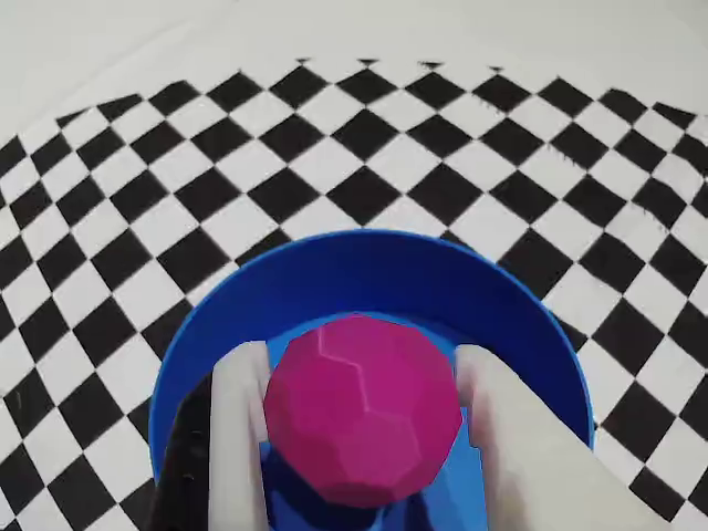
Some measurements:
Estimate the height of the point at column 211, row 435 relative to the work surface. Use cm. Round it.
7 centimetres

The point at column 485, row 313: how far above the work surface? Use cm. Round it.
2 centimetres

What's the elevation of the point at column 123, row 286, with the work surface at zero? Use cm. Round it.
0 centimetres

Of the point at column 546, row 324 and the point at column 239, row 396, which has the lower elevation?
the point at column 546, row 324

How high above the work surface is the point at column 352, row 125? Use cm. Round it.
0 centimetres

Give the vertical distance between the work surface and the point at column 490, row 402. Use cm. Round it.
7 centimetres

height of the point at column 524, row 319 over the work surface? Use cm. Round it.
3 centimetres

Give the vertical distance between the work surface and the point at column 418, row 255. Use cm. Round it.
3 centimetres

